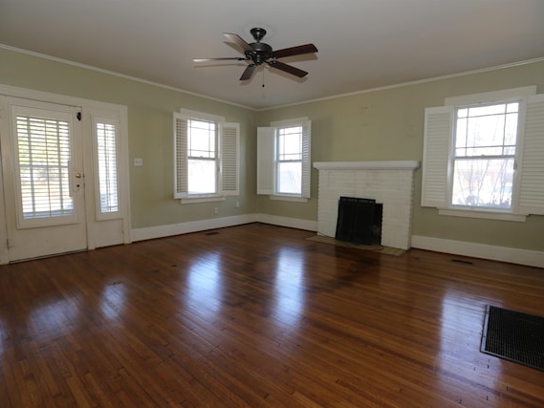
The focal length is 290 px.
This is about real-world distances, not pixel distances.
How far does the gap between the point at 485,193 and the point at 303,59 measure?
3264 millimetres

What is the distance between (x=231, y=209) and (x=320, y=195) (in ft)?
6.99

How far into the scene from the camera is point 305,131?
6.03 m

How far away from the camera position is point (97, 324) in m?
2.35

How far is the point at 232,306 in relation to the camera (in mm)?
2672

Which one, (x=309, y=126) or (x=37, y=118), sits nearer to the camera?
(x=37, y=118)

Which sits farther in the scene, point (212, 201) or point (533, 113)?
point (212, 201)

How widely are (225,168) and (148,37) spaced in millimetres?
3145

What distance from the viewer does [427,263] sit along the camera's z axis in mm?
3972

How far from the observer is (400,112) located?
4817mm

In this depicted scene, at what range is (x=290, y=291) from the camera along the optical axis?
118 inches

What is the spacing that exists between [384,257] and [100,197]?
14.7ft

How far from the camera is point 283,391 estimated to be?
1619 millimetres

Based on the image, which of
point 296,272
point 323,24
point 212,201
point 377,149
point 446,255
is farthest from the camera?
point 212,201

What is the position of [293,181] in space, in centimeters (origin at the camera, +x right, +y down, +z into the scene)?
(50, -52, 644)

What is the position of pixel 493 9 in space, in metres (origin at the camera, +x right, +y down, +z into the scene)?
(2.05, -1.80, 2.57)

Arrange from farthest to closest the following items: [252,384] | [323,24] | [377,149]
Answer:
[377,149]
[323,24]
[252,384]

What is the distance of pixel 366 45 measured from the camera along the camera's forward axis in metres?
3.36

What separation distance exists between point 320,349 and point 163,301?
1584 mm

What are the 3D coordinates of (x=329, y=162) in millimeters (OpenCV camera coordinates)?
(1109, -791, 5459)

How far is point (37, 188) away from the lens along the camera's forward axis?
4.00 metres

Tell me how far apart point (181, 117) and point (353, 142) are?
3.28 meters

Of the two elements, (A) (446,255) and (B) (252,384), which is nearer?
(B) (252,384)
